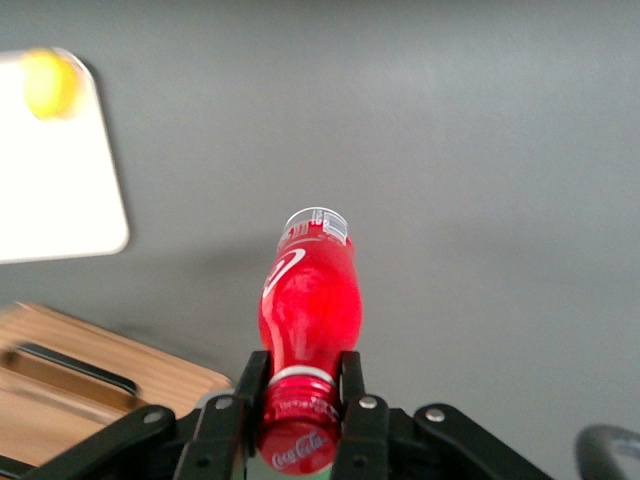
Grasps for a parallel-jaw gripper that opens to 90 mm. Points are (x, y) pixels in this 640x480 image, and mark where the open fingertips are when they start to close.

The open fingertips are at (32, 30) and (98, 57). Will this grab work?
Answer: No

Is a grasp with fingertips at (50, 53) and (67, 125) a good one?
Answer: Yes

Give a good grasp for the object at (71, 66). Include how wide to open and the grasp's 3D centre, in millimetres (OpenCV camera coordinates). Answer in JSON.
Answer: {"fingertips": [[54, 125], [60, 53]], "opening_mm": 90, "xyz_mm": [-347, -195, 495]}

